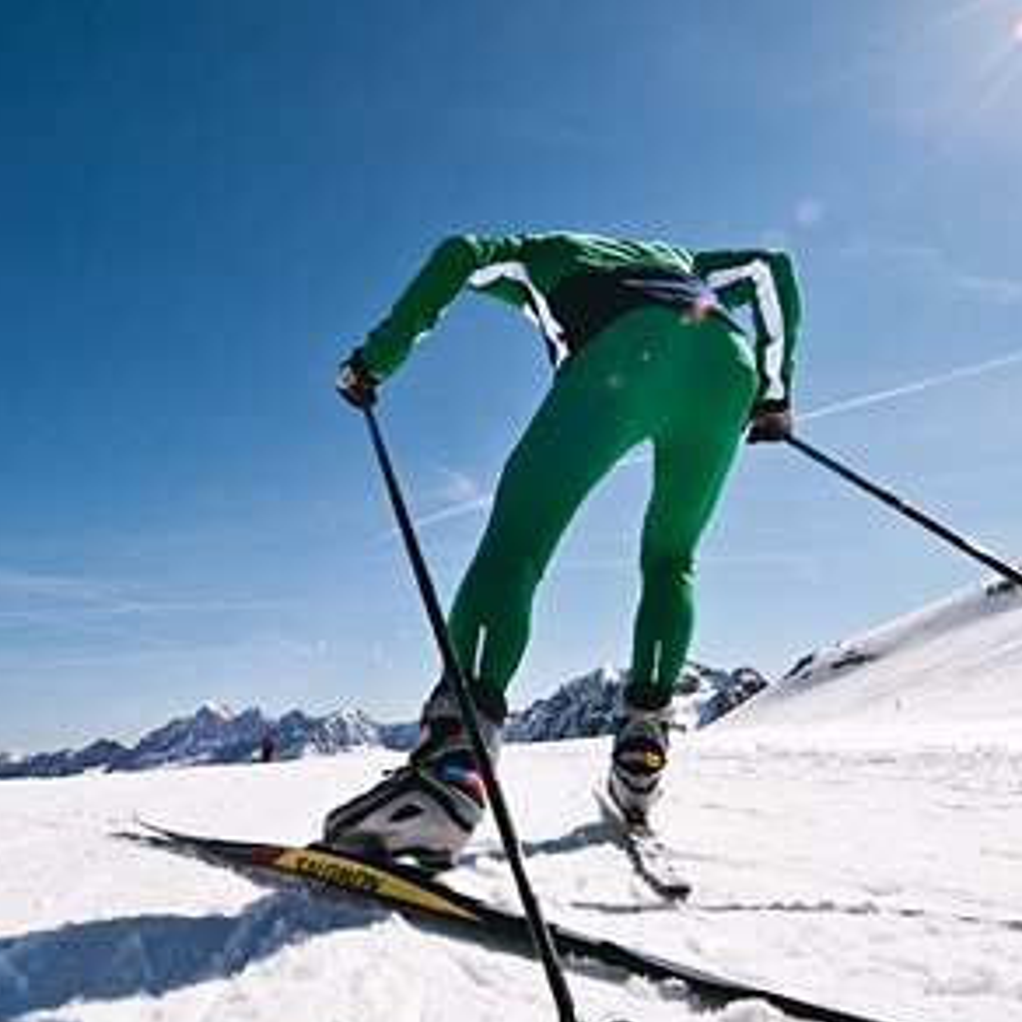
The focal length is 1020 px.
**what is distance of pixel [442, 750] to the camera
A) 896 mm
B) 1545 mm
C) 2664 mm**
B

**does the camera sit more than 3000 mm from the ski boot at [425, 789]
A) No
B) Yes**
A

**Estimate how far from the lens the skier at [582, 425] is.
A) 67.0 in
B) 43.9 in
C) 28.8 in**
A

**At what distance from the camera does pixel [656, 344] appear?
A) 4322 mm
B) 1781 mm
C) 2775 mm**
B

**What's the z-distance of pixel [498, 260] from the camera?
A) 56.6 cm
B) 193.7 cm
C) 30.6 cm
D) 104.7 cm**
B

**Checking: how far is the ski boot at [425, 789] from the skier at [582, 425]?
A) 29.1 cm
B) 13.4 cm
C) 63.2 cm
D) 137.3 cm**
C

